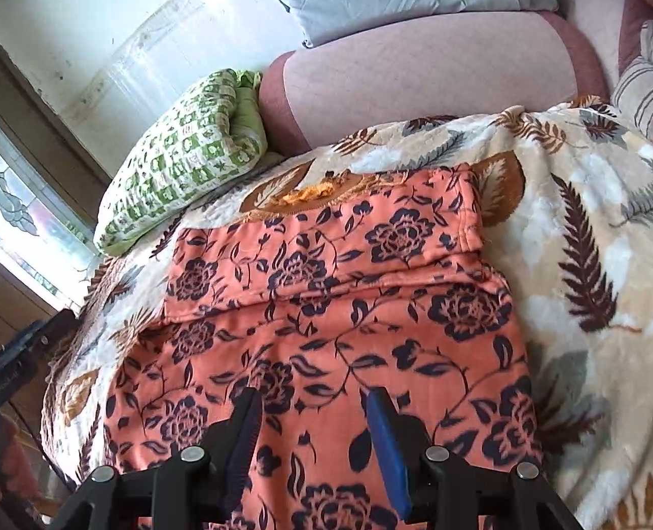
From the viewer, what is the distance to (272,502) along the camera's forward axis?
0.612ft

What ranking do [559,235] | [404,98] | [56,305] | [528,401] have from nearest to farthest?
1. [528,401]
2. [559,235]
3. [404,98]
4. [56,305]

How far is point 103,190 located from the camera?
105.8 cm

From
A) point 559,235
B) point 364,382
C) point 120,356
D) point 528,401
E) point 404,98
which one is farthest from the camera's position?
point 404,98

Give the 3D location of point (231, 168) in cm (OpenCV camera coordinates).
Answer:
(-19.0, -20.2, 59.8)

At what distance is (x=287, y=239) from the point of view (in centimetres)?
40.9

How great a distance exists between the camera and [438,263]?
0.29 meters

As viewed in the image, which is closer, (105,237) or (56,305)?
(105,237)

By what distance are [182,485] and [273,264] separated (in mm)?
337

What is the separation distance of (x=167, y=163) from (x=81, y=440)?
1.883ft

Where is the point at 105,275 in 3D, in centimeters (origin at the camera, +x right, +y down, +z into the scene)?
(-59.4, 0.6, 69.0)

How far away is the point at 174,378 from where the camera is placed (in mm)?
316

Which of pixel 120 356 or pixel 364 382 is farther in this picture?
pixel 120 356

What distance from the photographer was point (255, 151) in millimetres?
601

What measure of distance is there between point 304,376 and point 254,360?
0.207 ft

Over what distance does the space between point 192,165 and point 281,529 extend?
63.7 cm

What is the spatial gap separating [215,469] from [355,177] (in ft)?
1.46

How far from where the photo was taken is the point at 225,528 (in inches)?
7.28

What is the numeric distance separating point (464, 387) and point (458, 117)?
0.54 m

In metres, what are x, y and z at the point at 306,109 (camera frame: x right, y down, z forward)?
(-0.038, -0.339, 0.614)

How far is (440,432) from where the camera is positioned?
18.3 centimetres

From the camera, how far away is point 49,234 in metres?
0.82

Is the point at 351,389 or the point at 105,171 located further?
the point at 105,171
